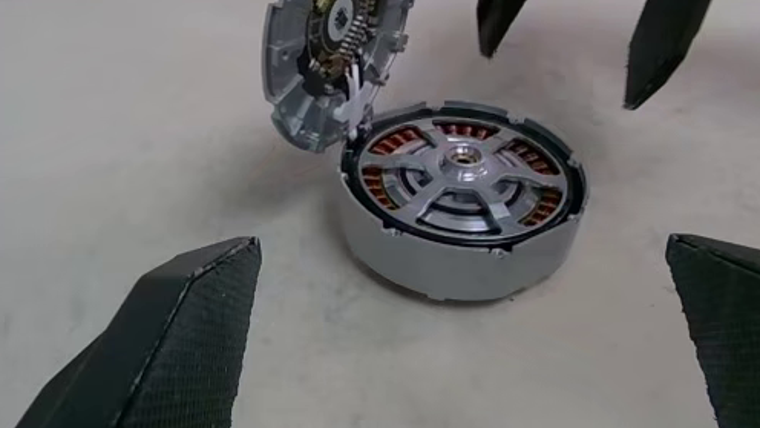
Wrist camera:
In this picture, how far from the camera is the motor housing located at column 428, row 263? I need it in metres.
Around 0.197 metres.
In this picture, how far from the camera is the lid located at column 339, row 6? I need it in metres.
Around 0.199 metres.
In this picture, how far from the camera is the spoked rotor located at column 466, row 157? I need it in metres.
Around 0.228 metres.
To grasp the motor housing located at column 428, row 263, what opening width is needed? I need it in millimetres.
Something like 85 millimetres.
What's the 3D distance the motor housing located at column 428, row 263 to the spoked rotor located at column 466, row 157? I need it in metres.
approx 0.051 metres
